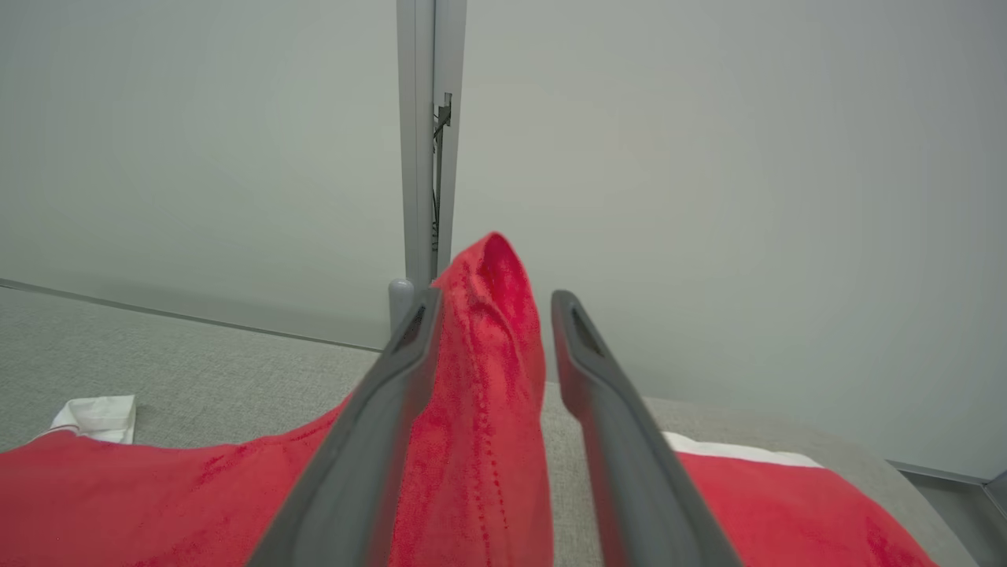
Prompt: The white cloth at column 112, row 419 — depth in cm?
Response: 21.8

